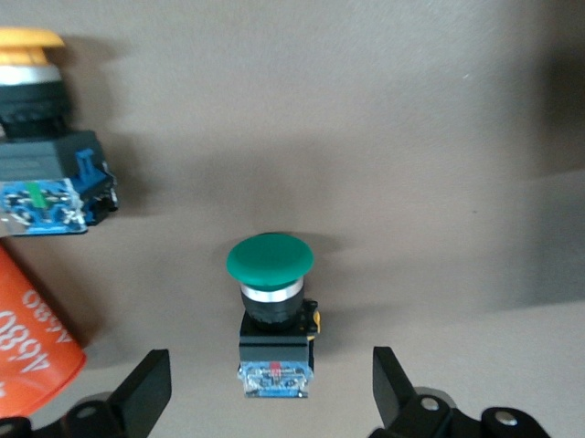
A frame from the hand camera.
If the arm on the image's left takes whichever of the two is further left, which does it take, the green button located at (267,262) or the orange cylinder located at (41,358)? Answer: the orange cylinder
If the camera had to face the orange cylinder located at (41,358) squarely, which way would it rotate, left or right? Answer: left
